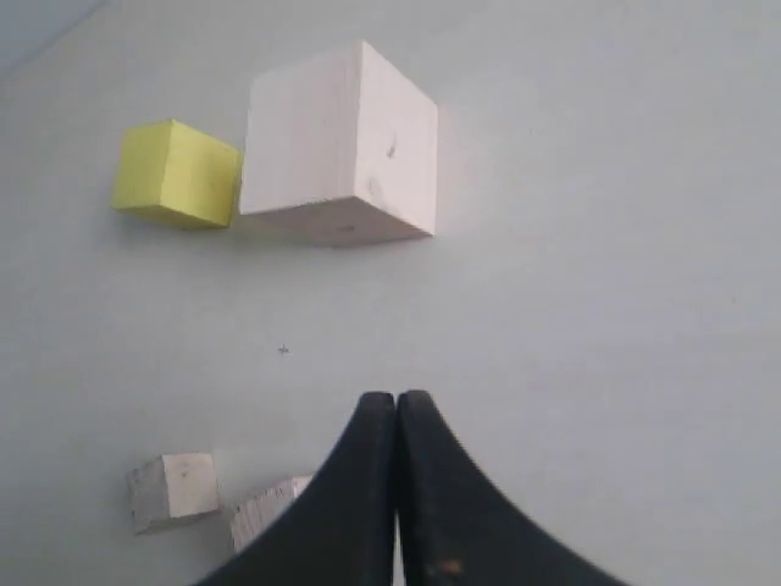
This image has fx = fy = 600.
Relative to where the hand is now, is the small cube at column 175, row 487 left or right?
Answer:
left
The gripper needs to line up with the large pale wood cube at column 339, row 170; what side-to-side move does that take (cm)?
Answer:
left 2.3 centimetres
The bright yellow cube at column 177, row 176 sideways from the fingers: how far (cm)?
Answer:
left 14.5 centimetres
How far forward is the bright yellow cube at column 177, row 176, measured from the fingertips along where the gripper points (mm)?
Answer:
about 318 millimetres
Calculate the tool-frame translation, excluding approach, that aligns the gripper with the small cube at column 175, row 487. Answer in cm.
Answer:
left 13.6 centimetres / down 19.3 centimetres
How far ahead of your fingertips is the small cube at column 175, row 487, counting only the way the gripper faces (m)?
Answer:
about 0.216 metres
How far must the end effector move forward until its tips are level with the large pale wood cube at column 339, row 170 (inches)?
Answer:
about 7.6 inches
